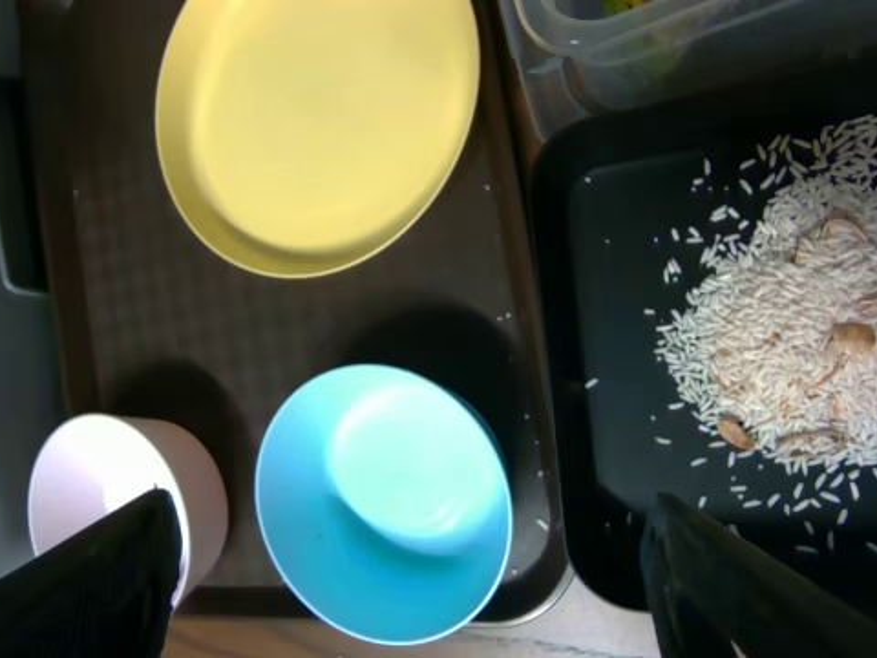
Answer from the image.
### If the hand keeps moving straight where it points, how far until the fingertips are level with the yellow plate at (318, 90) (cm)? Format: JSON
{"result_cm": 26.0}

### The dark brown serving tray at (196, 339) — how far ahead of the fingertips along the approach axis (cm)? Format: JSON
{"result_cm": 23.8}

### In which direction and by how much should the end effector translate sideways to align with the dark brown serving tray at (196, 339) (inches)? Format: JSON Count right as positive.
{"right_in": -4.8}

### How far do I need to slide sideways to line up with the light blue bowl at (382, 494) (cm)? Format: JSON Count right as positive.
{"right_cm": -1.2}

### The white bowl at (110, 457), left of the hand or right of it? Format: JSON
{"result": "left"}

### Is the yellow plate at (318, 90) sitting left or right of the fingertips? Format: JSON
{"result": "left"}

